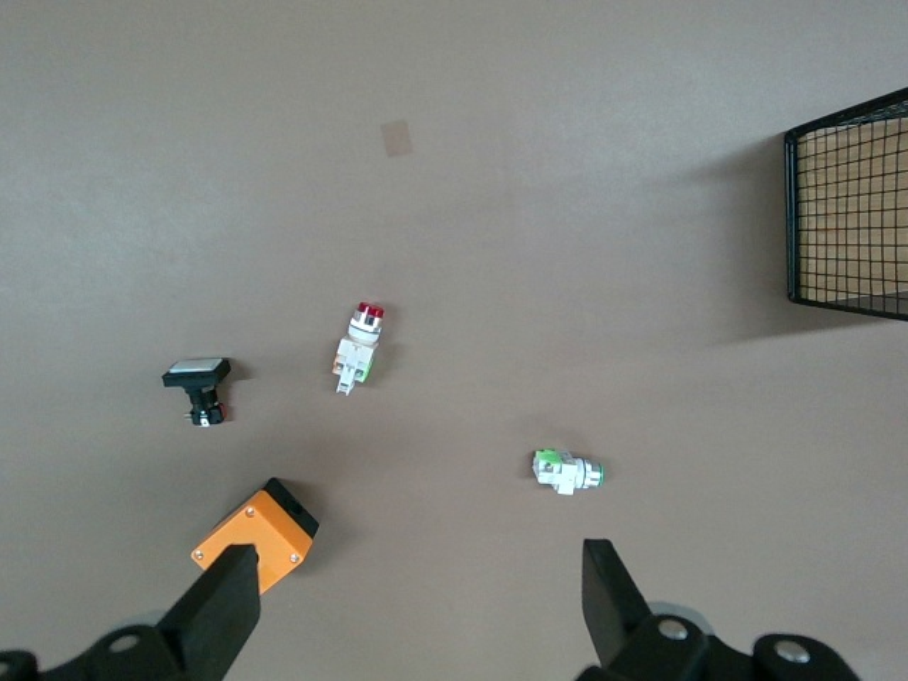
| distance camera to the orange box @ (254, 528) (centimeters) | 48 |
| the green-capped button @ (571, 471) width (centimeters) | 4 |
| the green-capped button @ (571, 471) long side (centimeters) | 7 |
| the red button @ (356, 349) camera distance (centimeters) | 49 |
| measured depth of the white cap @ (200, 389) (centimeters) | 50 |
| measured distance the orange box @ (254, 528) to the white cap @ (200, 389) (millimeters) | 134 |
